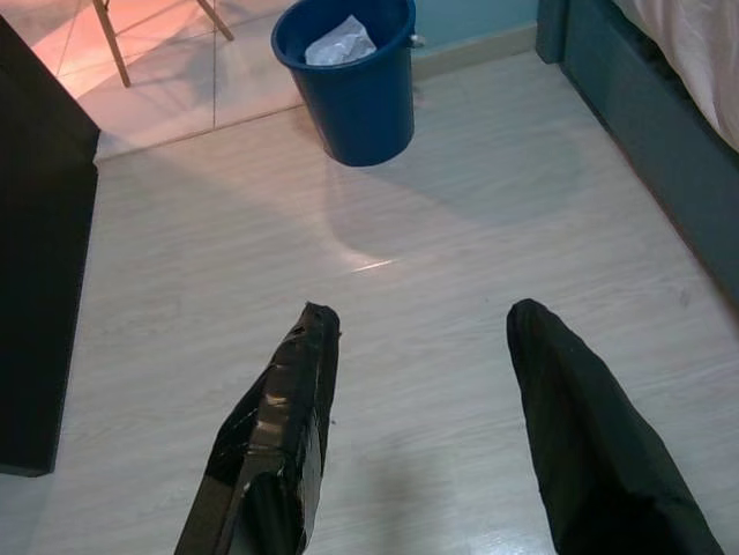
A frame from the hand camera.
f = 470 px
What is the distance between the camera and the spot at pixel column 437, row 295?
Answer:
about 35.0 inches
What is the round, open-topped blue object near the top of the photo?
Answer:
A bucket or waste bin.
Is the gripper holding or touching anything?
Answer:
No, the gripper is open and there is nothing between its fingers.
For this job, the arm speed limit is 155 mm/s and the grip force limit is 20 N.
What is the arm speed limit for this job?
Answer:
The arm speed limit is 155 mm/s.
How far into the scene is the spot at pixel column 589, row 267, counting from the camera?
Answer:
about 33.9 inches
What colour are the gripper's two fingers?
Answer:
The gripper's two fingers are black.
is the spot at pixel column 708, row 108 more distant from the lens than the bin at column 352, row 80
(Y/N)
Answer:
N
